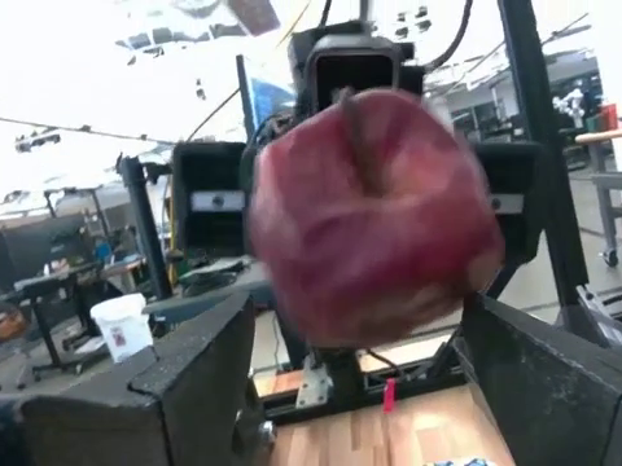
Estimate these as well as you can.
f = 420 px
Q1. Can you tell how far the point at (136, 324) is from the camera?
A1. ~364.0 cm

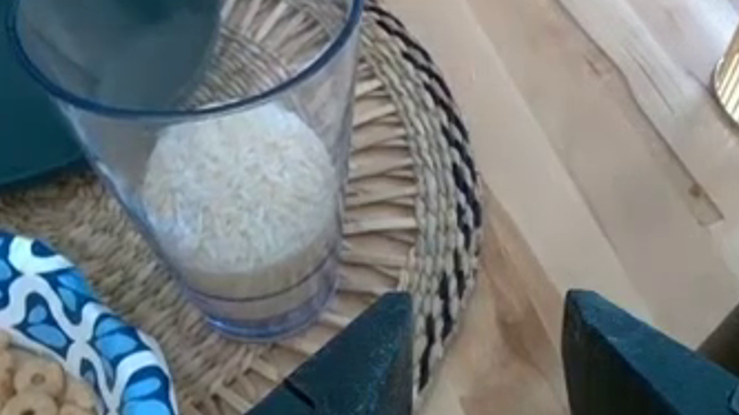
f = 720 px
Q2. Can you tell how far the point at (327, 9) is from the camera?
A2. ~20.6 cm

